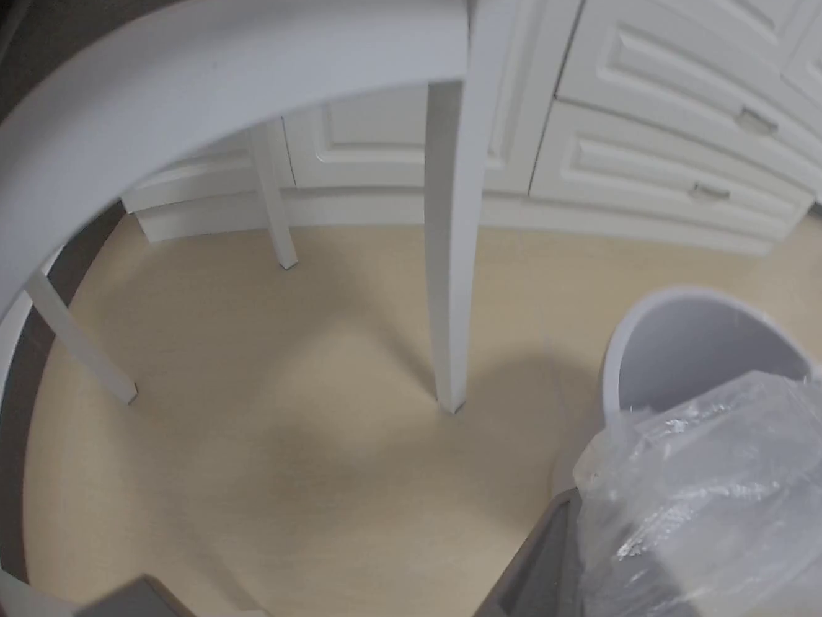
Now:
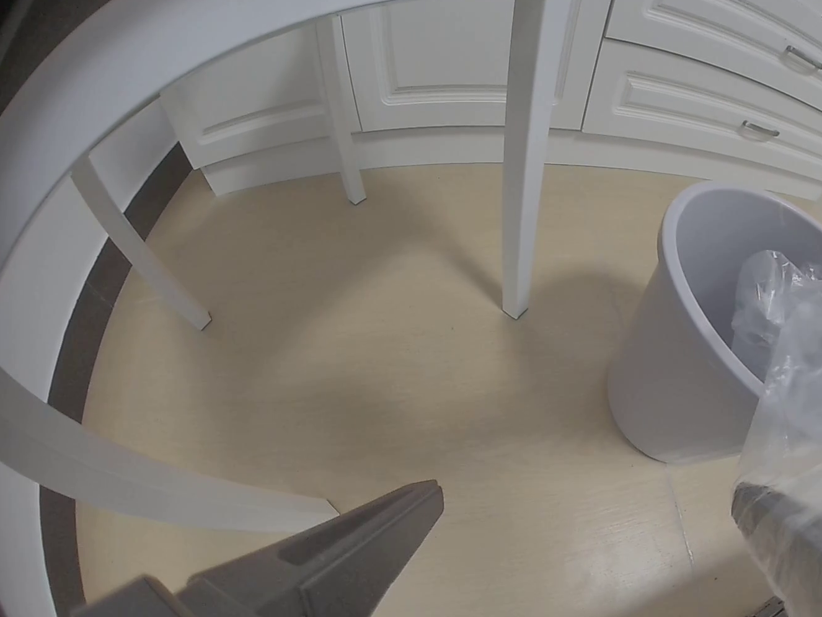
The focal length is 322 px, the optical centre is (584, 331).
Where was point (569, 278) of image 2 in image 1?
[510, 362]
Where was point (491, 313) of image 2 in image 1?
[426, 406]
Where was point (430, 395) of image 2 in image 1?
[361, 502]
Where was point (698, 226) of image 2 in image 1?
[645, 337]
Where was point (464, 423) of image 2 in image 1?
[399, 533]
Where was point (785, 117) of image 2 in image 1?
[737, 179]
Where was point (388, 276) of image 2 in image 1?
[315, 360]
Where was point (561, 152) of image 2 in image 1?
[508, 215]
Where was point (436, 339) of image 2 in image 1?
[366, 437]
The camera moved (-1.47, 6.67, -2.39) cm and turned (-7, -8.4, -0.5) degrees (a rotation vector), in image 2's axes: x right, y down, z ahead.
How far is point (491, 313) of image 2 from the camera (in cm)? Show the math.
Same point in image 1: (426, 406)
Lens distortion: too large to triangulate
Depth by eye: about 41.3 cm
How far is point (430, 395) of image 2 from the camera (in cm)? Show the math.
Same point in image 1: (361, 502)
Lens distortion: too large to triangulate
Depth by eye: about 34.2 cm
